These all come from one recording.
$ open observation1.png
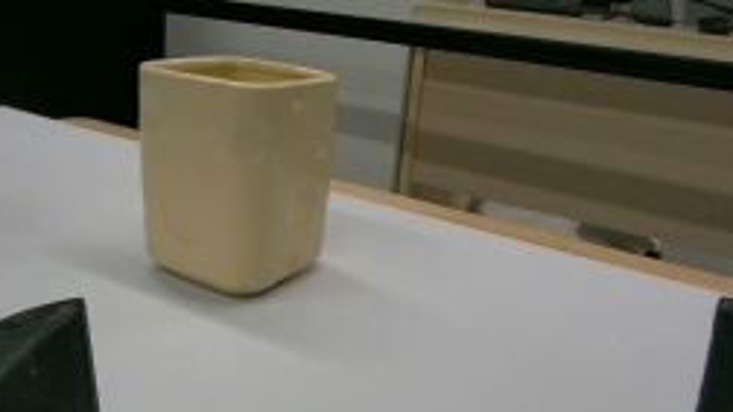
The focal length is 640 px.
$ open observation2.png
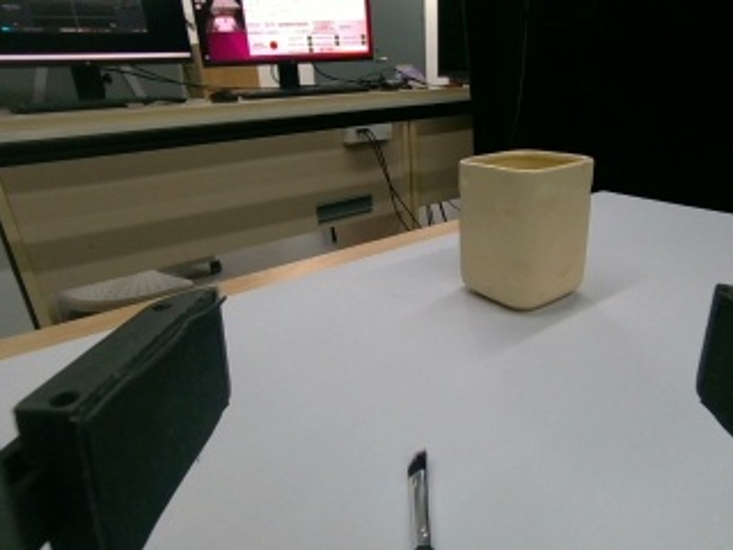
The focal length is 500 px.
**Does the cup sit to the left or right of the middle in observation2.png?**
right

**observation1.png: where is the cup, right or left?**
left

